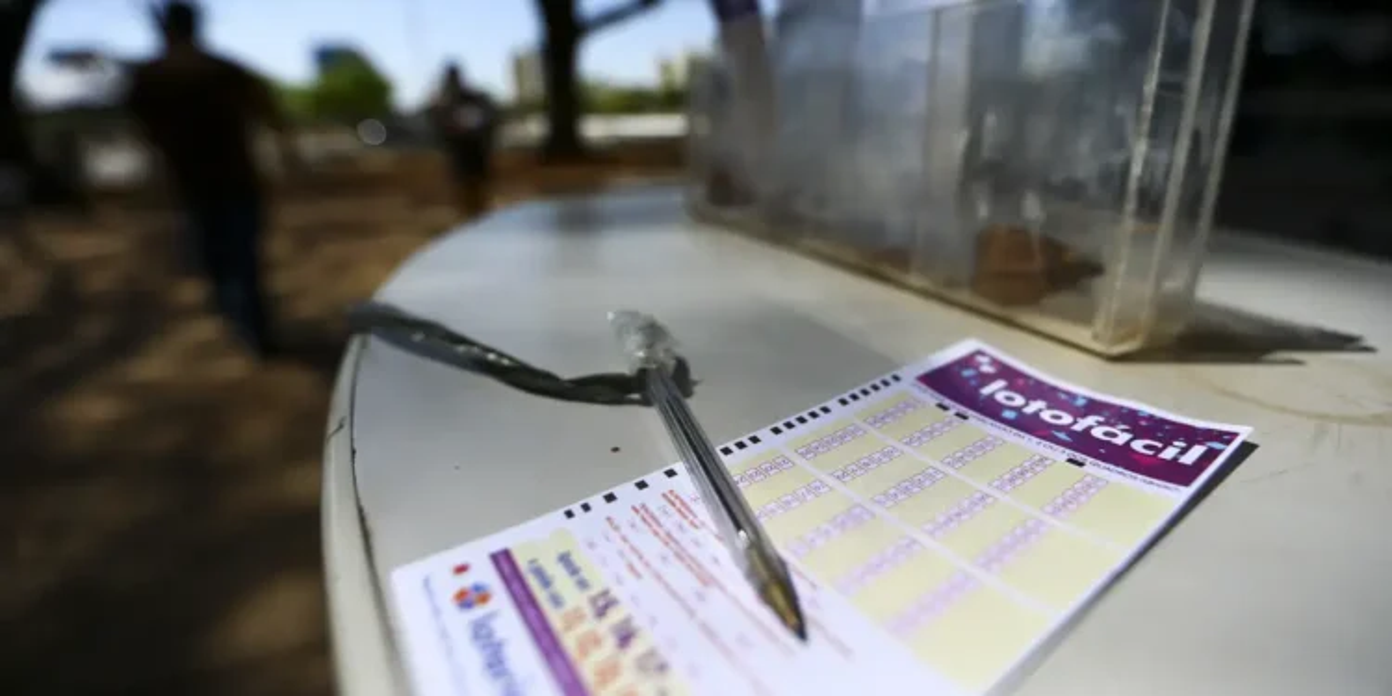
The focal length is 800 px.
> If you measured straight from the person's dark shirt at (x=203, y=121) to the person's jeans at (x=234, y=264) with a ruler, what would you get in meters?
0.76m
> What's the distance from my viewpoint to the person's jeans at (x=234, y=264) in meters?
4.23m or so.
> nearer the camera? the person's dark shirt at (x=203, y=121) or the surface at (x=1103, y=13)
Closer: the surface at (x=1103, y=13)
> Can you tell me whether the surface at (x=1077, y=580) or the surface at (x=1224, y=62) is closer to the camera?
The surface at (x=1077, y=580), by the look of it.
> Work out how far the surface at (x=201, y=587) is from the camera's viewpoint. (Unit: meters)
It's 2.48m away.
